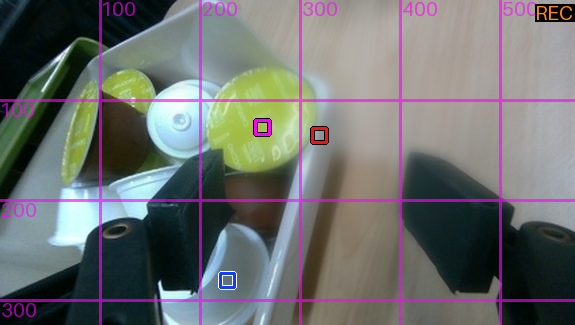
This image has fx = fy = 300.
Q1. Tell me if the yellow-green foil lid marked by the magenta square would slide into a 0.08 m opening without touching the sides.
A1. yes

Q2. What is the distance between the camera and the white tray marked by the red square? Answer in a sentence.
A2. The z-distance from the camera to the white tray marked by the red square is 0.132 m.

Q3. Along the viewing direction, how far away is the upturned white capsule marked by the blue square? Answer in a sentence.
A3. The photo places the upturned white capsule marked by the blue square at a depth of 0.112 m.

